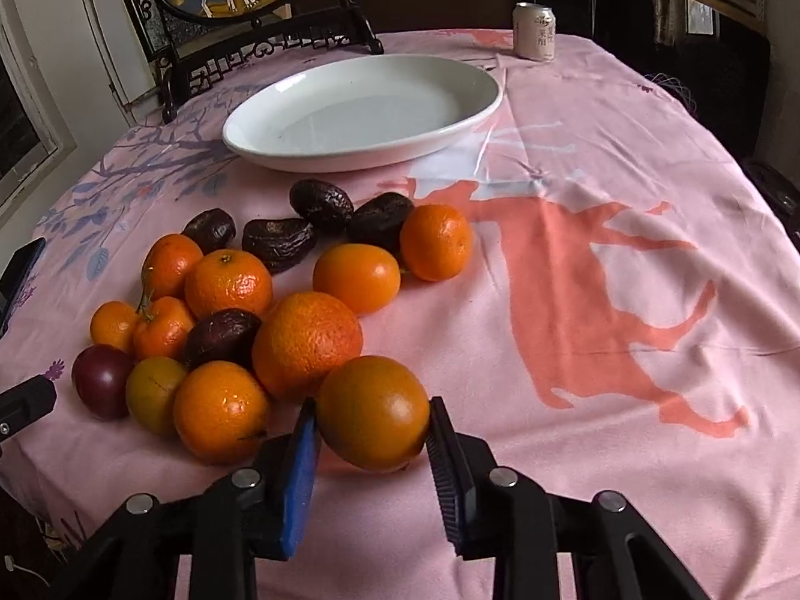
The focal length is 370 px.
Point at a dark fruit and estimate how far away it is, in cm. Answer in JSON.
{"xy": [322, 203], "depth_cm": 19.6}
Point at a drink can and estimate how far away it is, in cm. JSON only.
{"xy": [532, 21], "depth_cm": 36.4}
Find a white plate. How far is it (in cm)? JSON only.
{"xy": [369, 111], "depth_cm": 31.8}
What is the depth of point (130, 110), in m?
1.129
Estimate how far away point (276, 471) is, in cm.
7.9
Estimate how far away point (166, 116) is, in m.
0.484
